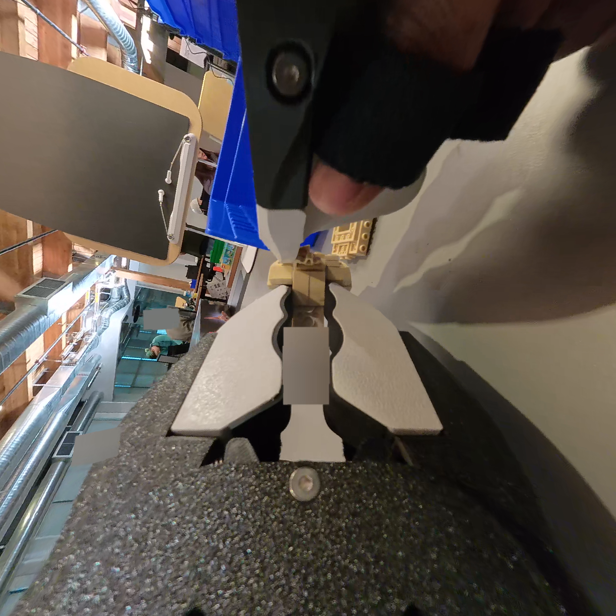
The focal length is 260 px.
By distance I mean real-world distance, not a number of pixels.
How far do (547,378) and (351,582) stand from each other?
8.4cm

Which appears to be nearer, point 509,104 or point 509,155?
point 509,104

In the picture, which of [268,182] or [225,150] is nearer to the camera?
[268,182]

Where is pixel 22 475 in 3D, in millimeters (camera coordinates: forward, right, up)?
(4060, -4489, -2634)

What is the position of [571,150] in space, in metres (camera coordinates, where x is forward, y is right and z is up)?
(0.087, 0.089, 0.053)

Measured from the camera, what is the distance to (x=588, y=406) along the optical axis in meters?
0.07

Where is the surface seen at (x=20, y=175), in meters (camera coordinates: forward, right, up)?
(0.523, -0.582, 0.268)

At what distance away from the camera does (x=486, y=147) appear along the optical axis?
0.12 metres

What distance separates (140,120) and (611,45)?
0.64m

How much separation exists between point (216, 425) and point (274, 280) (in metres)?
0.09

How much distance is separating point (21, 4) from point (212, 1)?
500.2 cm

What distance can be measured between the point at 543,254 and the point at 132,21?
7135 millimetres

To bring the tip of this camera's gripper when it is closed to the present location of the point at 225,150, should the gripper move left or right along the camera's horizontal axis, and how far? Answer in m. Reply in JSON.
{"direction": "left", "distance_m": 0.137}

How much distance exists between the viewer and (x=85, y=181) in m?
0.52

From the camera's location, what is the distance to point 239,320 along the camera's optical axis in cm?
10.0

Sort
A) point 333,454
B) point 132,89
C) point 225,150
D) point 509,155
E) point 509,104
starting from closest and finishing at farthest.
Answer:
point 509,104
point 509,155
point 333,454
point 225,150
point 132,89

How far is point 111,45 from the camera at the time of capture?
15.302 ft

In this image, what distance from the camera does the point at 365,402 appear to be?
69 mm

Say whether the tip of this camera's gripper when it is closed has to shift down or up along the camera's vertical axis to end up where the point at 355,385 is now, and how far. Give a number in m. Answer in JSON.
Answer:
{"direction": "down", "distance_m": 0.032}

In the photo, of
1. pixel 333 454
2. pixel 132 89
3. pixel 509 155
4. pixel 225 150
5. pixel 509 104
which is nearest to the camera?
pixel 509 104

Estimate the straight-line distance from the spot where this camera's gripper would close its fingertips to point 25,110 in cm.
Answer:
73.7

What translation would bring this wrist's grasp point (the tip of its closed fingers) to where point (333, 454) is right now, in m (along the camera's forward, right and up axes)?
(0.029, 0.018, -0.108)

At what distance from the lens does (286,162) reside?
0.06 metres

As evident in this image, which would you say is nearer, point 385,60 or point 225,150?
point 385,60

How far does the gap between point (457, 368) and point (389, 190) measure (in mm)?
77

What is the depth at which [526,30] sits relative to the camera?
5.6 cm

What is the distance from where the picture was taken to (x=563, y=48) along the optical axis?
0.230 ft
